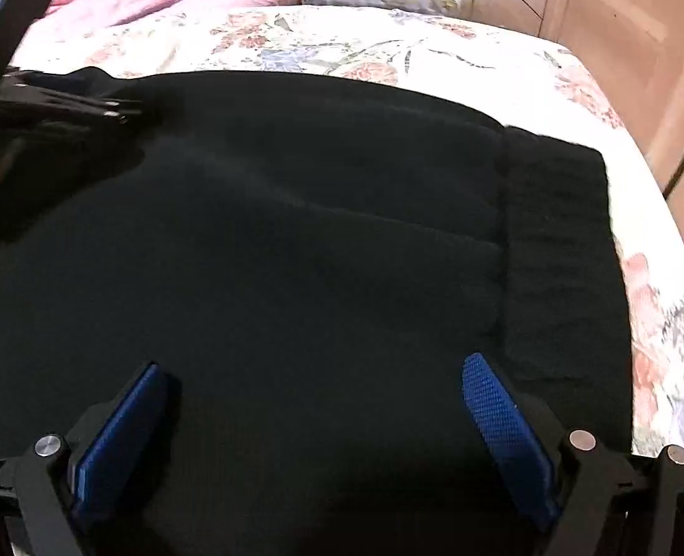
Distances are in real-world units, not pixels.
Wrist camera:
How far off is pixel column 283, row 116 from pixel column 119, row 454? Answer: Around 164 millimetres
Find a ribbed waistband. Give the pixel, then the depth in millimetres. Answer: column 558, row 248, 128 millimetres
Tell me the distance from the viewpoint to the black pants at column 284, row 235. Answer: Around 141 millimetres
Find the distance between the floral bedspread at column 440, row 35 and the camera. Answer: Around 323 millimetres
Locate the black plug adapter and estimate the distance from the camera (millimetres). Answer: Black plug adapter not found
